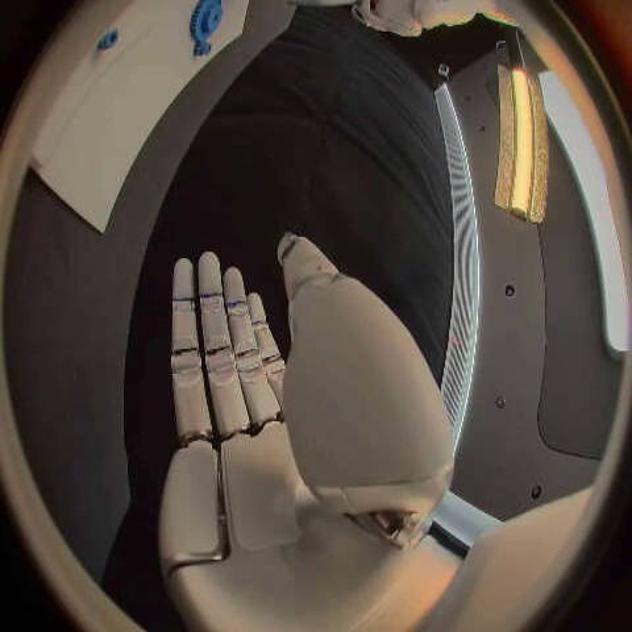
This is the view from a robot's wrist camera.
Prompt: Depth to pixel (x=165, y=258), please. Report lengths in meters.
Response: It's roughly 0.241 meters from the lens.

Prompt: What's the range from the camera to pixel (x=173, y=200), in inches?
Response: The depth is 9.5 inches.

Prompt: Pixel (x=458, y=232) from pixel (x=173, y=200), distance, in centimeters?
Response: The distance is about 181.9 centimeters.

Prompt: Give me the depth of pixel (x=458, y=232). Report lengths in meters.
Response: The camera is 1.156 meters from pixel (x=458, y=232).

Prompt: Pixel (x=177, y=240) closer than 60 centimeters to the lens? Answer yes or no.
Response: yes

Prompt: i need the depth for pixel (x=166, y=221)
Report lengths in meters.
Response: I'd say 0.239 meters.

